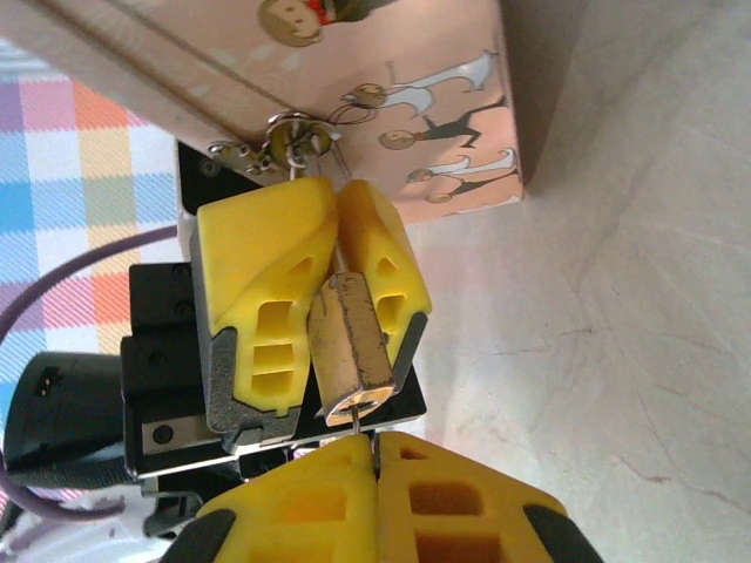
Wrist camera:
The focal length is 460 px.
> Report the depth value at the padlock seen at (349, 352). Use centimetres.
9.7 centimetres
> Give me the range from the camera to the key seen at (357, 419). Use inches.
4.3 inches
